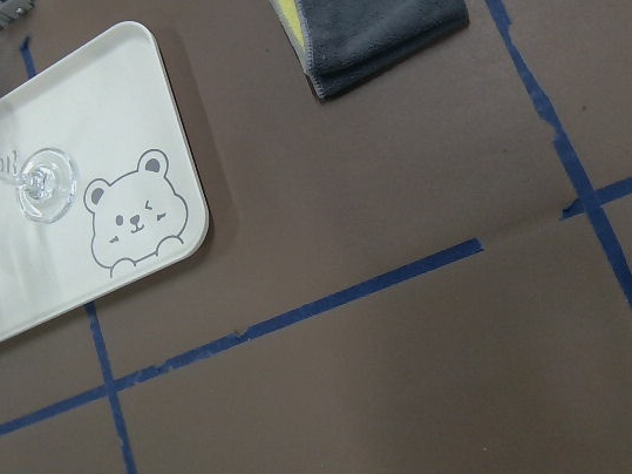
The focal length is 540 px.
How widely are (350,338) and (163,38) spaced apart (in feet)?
1.006

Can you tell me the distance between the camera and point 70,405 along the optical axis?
47.3 centimetres

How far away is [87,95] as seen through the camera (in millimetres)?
498

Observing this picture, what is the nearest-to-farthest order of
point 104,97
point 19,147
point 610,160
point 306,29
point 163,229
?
point 610,160, point 306,29, point 163,229, point 104,97, point 19,147

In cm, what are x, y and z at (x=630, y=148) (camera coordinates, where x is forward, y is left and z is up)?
(33.8, -19.6, 5.5)

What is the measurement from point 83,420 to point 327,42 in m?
0.372

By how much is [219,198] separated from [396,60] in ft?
0.573

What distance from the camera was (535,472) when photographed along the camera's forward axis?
0.341m

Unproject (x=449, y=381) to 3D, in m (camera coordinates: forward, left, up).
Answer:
(0.364, -0.089, -0.096)

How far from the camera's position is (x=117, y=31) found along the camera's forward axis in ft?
1.590

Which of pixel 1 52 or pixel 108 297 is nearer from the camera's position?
pixel 108 297

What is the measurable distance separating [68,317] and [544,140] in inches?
16.32

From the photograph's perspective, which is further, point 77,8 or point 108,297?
point 77,8

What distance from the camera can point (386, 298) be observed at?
38.4cm

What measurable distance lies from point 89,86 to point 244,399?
316 millimetres

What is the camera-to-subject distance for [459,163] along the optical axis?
0.374 m

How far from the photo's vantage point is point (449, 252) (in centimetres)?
37.1

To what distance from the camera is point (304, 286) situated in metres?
0.406

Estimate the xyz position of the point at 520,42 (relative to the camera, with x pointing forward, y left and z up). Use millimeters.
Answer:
(367, -139, 132)

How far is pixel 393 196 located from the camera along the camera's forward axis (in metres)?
0.389

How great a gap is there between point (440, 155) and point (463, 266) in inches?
3.12

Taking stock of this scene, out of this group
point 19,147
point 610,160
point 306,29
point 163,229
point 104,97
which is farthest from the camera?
point 19,147

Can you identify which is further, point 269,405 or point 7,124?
point 7,124
